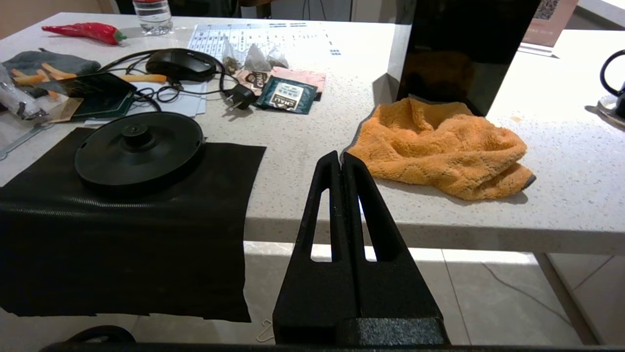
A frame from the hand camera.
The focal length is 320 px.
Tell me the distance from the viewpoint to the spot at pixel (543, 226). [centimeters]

30.6 centimeters

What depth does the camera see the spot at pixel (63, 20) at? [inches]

28.8 inches

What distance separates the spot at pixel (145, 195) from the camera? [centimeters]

31.6 centimeters

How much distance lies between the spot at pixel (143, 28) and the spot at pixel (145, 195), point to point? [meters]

0.524 meters

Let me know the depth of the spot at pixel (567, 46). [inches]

25.7 inches

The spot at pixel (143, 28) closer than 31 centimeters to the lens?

no

